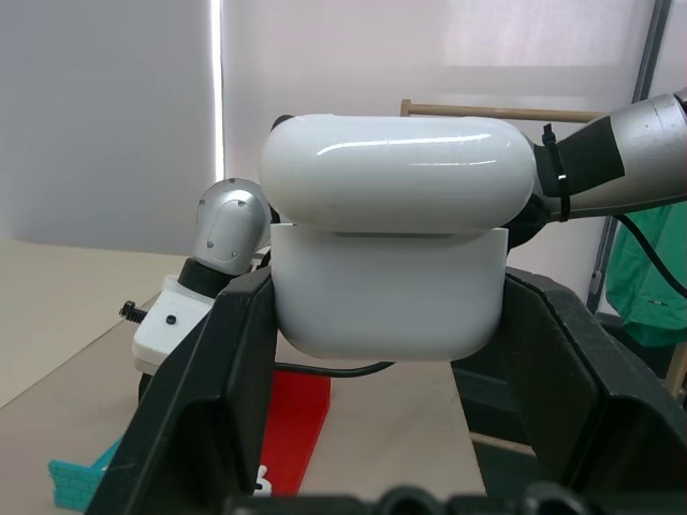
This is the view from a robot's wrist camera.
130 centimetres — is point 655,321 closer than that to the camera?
yep
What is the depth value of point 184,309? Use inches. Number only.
11.2
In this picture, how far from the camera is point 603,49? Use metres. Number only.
0.960
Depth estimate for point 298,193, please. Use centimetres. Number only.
7.4
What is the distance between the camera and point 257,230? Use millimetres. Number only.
323
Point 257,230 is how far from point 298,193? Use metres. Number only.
0.255
